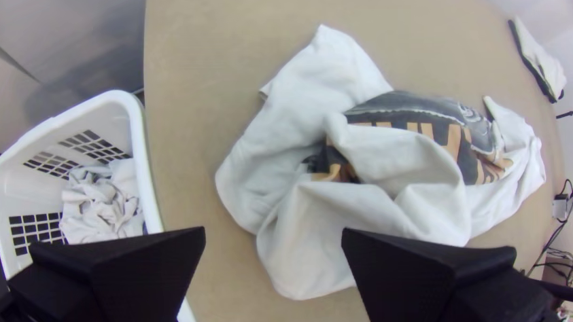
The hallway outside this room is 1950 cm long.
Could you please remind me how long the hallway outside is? The hallway outside is 1950 cm long.
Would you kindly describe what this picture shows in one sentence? A crumpled white garment with a dark printed design lies on a tan surface beside a basket holding more fabric, with black gripper fingers in the foreground.
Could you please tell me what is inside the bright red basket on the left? The basket is white; it holds crumpled fabric.
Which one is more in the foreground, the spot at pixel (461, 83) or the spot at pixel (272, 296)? the spot at pixel (272, 296)
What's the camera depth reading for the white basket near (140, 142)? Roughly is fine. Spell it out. eight inches
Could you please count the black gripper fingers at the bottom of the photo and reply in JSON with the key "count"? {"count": 2}
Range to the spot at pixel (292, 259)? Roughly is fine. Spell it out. seven inches
